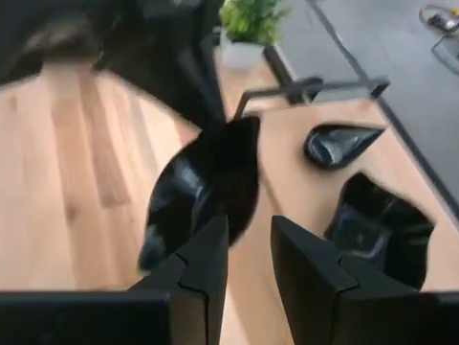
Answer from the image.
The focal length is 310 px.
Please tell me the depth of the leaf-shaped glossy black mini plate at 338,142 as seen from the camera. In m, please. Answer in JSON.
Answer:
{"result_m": 0.325}
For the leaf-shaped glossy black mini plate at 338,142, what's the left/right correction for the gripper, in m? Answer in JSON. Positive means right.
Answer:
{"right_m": 0.111}
